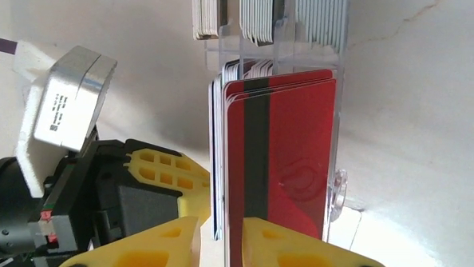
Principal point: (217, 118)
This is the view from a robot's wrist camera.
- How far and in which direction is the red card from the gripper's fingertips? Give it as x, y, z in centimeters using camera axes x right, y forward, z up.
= (2.6, 1.2, 2.3)
